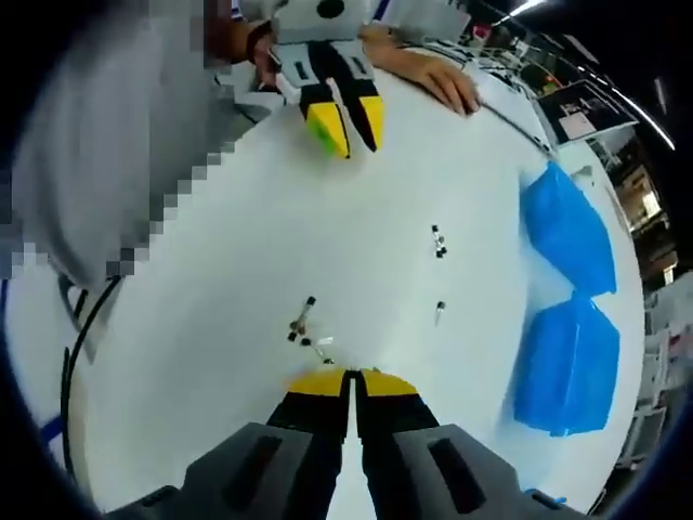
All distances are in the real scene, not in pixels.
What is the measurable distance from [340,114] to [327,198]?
7.1cm

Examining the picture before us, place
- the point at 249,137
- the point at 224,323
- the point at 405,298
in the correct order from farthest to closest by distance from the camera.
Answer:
1. the point at 249,137
2. the point at 405,298
3. the point at 224,323

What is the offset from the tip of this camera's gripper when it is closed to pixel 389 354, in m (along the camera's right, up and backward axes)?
(0.012, -0.004, -0.009)

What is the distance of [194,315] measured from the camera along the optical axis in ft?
0.413

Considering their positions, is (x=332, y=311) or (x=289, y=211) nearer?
(x=332, y=311)

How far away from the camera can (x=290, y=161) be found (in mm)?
181

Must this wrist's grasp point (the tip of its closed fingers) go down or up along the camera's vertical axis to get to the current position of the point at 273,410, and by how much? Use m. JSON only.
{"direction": "down", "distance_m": 0.036}

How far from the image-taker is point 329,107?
14.7cm

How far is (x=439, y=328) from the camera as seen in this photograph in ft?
0.484

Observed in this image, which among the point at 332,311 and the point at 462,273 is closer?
the point at 332,311

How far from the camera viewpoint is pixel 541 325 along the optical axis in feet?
0.485

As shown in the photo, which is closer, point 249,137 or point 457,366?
point 457,366

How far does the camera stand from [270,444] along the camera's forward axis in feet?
0.150

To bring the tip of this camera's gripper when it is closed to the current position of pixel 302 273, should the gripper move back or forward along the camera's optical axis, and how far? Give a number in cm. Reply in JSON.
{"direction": "forward", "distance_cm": 2.1}

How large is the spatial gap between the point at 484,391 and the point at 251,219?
22.2 centimetres

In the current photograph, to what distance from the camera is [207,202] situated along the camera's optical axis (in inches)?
6.18

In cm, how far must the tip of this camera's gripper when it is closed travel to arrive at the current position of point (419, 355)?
3.6

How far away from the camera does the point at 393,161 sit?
0.197m

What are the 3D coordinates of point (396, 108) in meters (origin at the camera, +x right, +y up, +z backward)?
(0.056, 0.193, -0.237)

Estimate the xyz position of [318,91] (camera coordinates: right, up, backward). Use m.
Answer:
(-0.027, 0.134, -0.142)

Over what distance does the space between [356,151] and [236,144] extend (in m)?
0.119

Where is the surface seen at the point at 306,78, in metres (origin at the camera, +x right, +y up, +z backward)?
(-0.037, 0.149, -0.138)

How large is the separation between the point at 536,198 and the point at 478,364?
0.683 ft

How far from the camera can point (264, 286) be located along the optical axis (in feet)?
0.464

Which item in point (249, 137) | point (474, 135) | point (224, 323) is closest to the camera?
point (224, 323)

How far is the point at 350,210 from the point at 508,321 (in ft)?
0.531

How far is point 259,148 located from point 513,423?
0.342 meters
